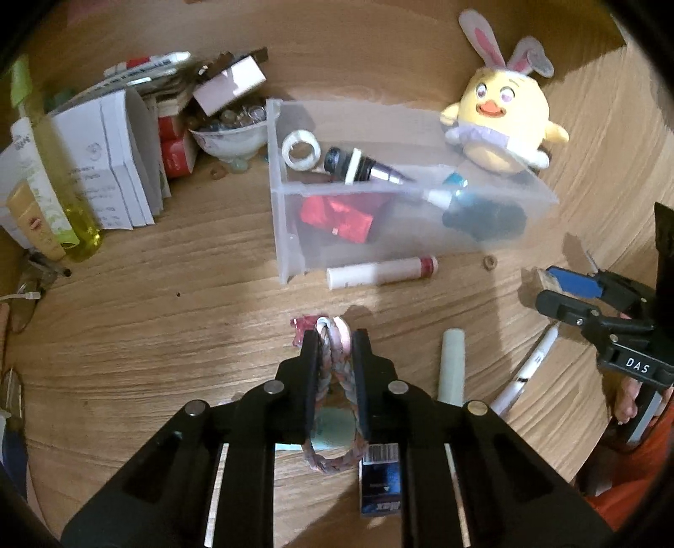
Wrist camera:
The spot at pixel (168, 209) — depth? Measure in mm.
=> about 212 millimeters
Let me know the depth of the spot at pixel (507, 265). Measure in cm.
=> about 21.7 centimeters
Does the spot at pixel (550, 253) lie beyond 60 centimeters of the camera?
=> no
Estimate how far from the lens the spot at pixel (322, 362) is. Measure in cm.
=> about 11.1 centimeters
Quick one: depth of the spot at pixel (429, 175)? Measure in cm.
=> about 29.4 centimeters
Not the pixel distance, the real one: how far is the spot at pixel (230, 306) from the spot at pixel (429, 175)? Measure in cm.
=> about 27.1 centimeters
